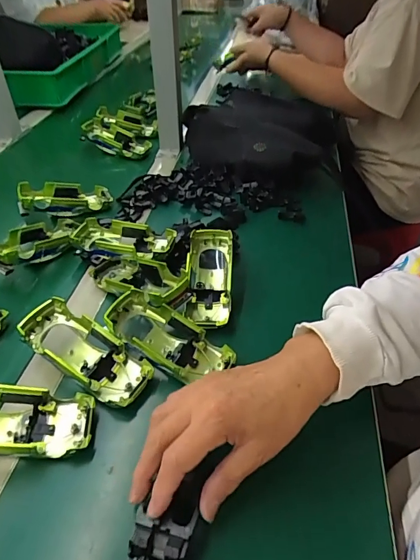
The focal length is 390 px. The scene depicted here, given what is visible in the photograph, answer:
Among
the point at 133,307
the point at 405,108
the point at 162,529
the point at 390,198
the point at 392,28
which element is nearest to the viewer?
the point at 162,529

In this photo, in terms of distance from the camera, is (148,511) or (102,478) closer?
(148,511)

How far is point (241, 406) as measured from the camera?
27.6 centimetres

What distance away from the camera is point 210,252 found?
51.2 cm

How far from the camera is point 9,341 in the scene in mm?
435

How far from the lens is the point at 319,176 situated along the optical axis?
2.162 ft

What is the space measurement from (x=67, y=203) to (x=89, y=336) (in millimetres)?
263

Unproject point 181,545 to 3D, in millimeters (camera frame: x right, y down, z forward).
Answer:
(-19, 180, 267)

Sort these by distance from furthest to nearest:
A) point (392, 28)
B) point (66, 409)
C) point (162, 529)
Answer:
point (392, 28)
point (66, 409)
point (162, 529)

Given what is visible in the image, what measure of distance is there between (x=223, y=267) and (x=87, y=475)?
10.88 inches

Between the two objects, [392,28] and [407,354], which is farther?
[392,28]

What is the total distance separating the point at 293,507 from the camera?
0.304 metres

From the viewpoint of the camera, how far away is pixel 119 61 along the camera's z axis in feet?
4.698

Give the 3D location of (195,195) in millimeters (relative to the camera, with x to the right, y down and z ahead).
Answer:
(-23, -131, 607)

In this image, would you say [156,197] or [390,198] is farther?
[390,198]

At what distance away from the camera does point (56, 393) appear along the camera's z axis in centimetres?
40.1

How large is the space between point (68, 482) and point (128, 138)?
66.0 centimetres

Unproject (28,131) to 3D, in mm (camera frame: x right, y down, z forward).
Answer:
(-391, -320, 848)

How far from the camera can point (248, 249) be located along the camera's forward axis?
0.549 metres

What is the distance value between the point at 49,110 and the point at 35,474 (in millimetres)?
909

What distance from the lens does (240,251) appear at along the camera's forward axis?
54.2 cm

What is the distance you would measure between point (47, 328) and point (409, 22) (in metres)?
0.897

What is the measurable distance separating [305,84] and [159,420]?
1021mm
